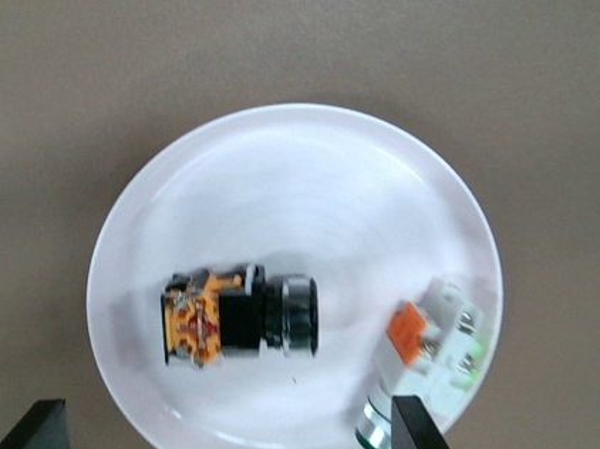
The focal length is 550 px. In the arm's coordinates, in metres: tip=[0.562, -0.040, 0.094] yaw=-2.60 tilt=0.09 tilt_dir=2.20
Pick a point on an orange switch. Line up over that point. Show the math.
Orange switch: at (232, 314)
Spot straight below the gripper: (236, 315)
Error right in the picture ≈ -0.001 m
Error up in the picture ≈ 0.000 m
Picture right, in the arm's axes = (cos(yaw), sin(yaw)) = (cos(-2.60), sin(-2.60)) = (-0.857, -0.516)
Picture up, in the arm's axes = (-sin(yaw), cos(yaw)) = (0.516, -0.857)
Move = error right × picture right + error up × picture up = -0.001 × (-0.857, -0.516) + 0.000 × (0.516, -0.857) = (0.001, 0.001) m
Target = tip + move = (0.562, -0.040) + (0.001, 0.001) = (0.563, -0.039) m
Distance to move = √(0.001² + 0.001²) = 0.001 m
Lined up before the move (within 0.02 m)? 0.001 < 0.02, so yes
